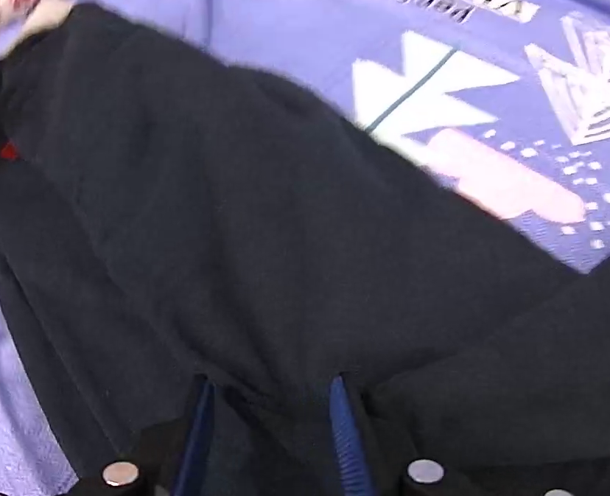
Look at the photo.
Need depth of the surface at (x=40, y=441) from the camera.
13.9 centimetres
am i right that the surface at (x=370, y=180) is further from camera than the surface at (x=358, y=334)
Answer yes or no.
Yes
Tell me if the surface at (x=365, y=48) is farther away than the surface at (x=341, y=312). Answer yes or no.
Yes
